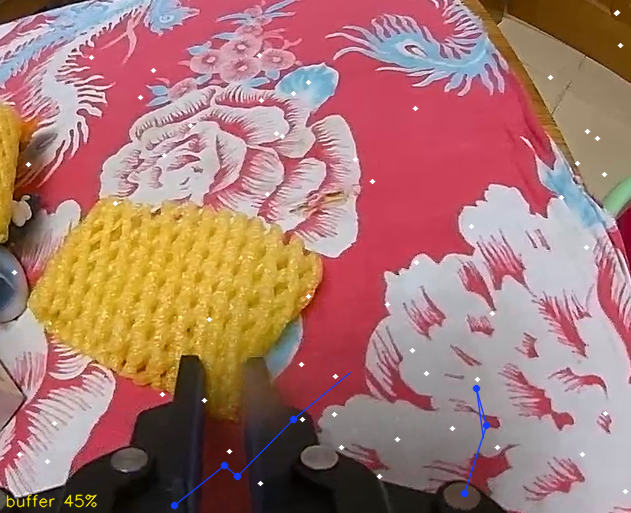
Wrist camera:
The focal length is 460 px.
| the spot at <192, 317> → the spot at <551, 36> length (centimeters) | 155.1 |
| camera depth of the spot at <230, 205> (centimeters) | 17.0 |
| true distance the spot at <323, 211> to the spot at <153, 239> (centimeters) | 6.2 |
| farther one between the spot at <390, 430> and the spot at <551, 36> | spot at <551, 36> |
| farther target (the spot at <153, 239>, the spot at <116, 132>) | spot at <116, 132> |
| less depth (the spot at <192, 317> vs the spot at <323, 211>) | spot at <192, 317> |
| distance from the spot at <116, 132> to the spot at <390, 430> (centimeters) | 17.8 |
